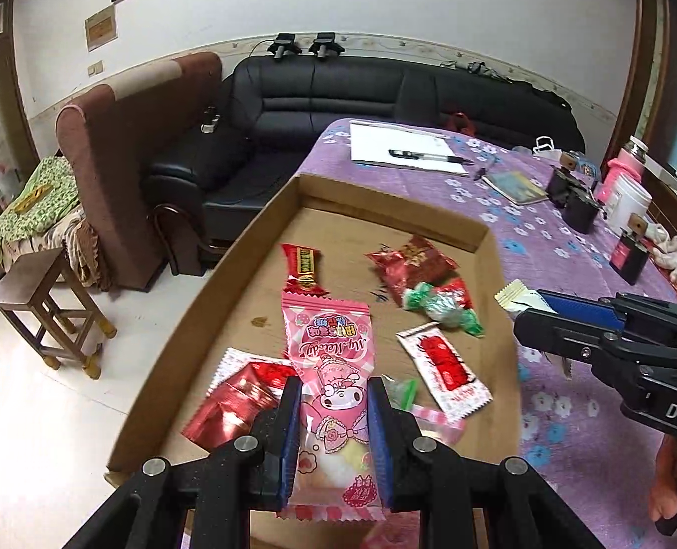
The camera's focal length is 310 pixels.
Tell me how much more distant pixel 507,89 is than pixel 83,389.
Answer: Roughly 28.3 cm.
Estimate the distance from the camera to pixel 268,503.
Answer: Roughly 5.9 cm.
Let me check the distance from pixel 507,89 to pixel 542,396.
Answer: Roughly 154.8 cm.
What distance is pixel 399,269 from the camera at?
Answer: Roughly 24.1 cm.
Distance of pixel 260,525 from the lens?
Answer: Roughly 11.8 cm.
Camera-to-pixel 198,265 range?
Answer: Roughly 127.8 cm.
